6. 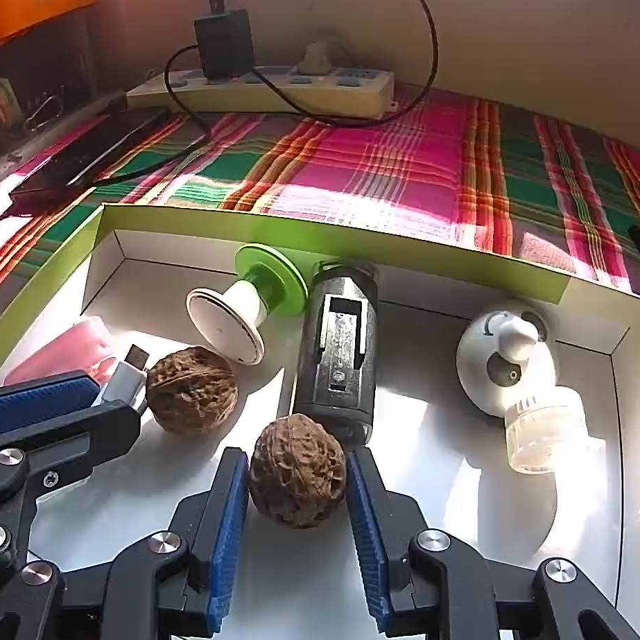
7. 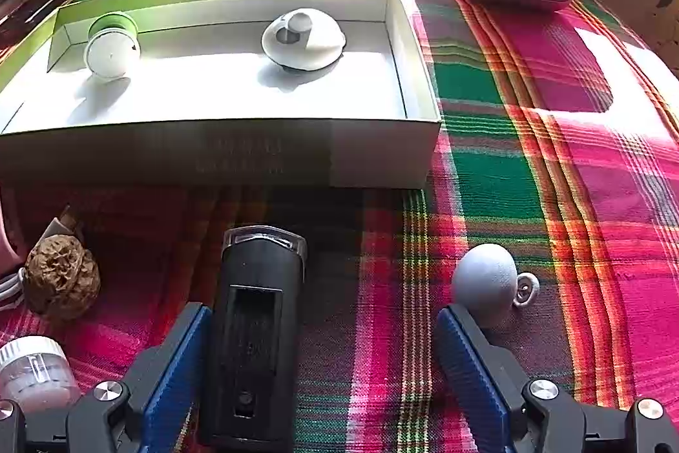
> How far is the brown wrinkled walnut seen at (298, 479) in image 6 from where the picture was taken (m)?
approx. 0.103 m
